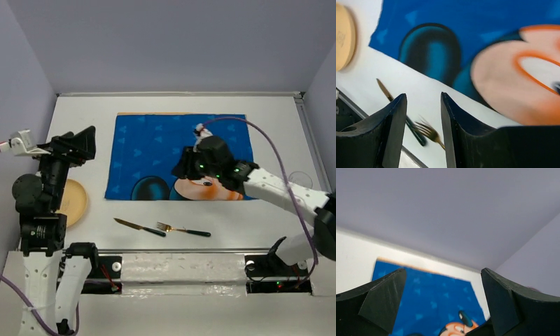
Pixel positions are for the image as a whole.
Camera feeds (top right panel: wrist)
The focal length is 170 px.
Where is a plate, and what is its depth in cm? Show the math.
Position in the image: (336, 36)
Endpoints: (336, 2), (336, 71)
Span in the image = 71 - 2 = 69 px
Actual span: about 19.2 cm
Depth = focal length * actual span / span in the image = 170 * 19.2 / 69 = 47.3 cm
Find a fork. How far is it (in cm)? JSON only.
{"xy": [431, 131], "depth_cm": 32.8}
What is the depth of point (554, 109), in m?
0.214
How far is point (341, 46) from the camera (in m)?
0.479
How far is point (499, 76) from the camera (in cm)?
25.3
